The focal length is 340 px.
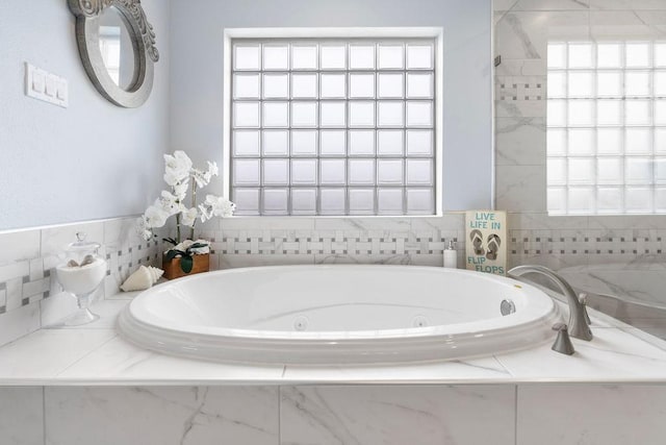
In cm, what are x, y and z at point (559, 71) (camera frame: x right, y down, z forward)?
(99, -66, 149)

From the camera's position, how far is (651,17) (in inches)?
46.4

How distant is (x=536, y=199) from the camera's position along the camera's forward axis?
65.5 inches

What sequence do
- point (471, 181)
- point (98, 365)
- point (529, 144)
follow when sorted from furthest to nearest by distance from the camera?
1. point (471, 181)
2. point (529, 144)
3. point (98, 365)

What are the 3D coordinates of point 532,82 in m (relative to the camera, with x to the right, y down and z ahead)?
(0.94, -0.66, 1.61)

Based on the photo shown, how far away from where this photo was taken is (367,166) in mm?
2307

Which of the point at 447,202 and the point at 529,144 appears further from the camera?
the point at 447,202

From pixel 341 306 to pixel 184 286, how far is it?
798 mm

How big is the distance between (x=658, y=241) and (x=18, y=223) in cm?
219

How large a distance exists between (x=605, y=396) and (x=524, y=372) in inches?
6.9

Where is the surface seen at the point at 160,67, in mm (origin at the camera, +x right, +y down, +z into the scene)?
(-1001, -901, 1982)

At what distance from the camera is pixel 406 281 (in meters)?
1.82

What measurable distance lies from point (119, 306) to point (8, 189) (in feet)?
1.85

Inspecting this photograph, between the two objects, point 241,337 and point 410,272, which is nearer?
point 241,337

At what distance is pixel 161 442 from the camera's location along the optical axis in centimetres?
78

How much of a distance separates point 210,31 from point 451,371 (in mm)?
2233

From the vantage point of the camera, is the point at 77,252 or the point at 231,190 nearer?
the point at 77,252

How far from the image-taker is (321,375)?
0.79 m

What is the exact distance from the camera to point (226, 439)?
78 cm

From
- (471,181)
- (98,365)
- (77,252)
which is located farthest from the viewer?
(471,181)

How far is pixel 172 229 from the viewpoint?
2.09 metres

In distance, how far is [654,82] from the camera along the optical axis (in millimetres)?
1191

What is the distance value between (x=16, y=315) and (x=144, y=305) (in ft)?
1.19
